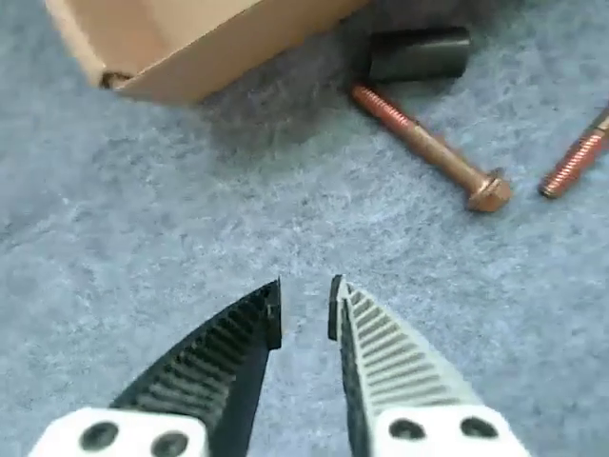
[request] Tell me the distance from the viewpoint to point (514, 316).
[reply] Roughly 0.182 metres from the viewpoint.
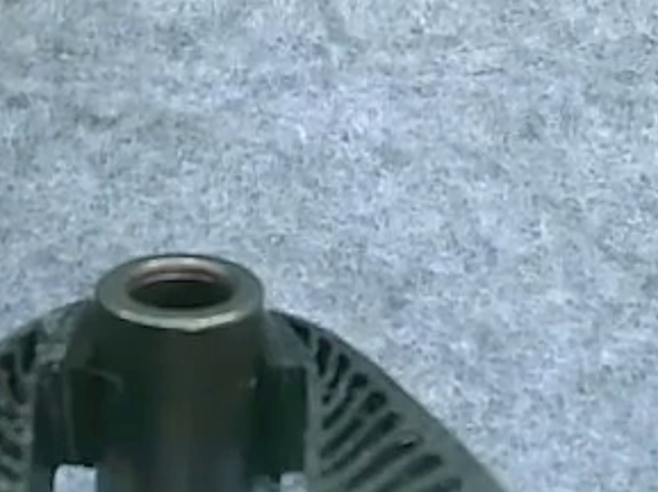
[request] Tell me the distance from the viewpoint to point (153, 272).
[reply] Roughly 0.121 metres from the viewpoint.
